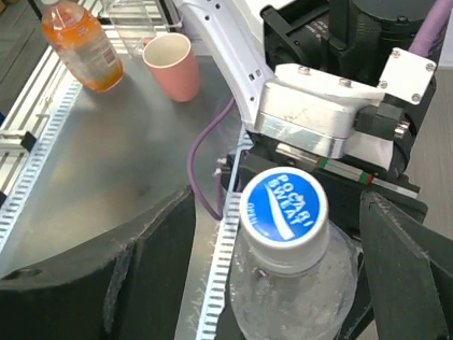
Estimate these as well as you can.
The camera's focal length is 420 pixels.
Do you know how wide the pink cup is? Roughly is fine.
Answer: 79 millimetres.
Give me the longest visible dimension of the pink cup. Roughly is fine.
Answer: 121 millimetres.
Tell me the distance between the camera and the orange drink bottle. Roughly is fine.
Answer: 707 millimetres.
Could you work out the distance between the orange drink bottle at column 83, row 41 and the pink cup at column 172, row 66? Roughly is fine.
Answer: 166 millimetres.
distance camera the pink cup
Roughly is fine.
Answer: 685 millimetres.
